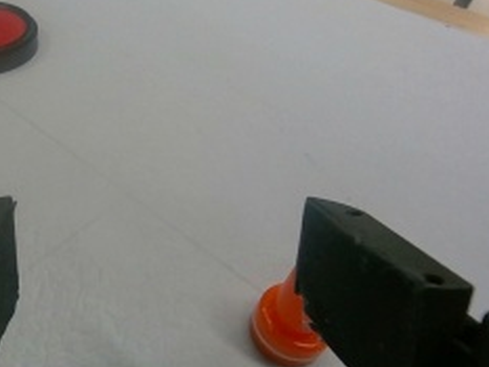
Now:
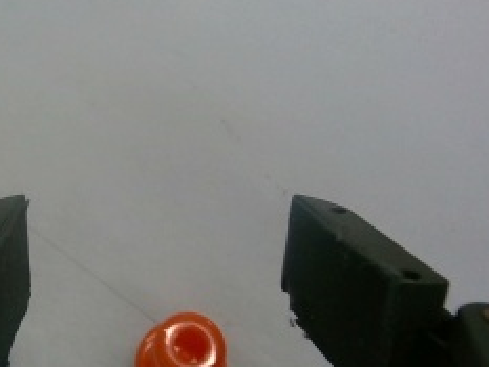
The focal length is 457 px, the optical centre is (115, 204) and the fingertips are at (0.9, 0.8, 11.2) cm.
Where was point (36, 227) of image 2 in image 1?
[157, 212]
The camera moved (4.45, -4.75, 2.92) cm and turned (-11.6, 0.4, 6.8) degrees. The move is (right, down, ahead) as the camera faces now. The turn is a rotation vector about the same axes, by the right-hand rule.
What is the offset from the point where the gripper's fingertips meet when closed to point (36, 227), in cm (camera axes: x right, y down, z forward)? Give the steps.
Match in image 1: (157, 212)
Lens distortion: small
Corrected for the turn = (157, 212) rotated by (11.6, -0.4, -6.8) degrees = (150, 114)
Parallax in x = 150 - 36 = 114 px
Pixels from centre = 150 - 115 = 35 px
Depth = (focal length * move right - pixels from centre * move ahead) / parallax = (457 * 4.45 - 35 * 2.92) / 114 = (2033.65 - 102.2) / 114 = 1931.45 / 114 = 16.9 cm
Right of the camera = (x - centre x) * depth / focal length = (36 - 115) * 16.9 / 457 = -2.9 cm
Down from the camera = (y - centre y) * depth / focal length = (227 - 204) * 16.9 / 457 = 0.9 cm
From the fingertips = (right, down, depth) - fingertips = (-2.9, 0.9, 16.9) - (0.9, 0.8, 11.2) = (-3.8, 0.1, 5.7) cm
If I closed now, would that point be between the fingertips? no
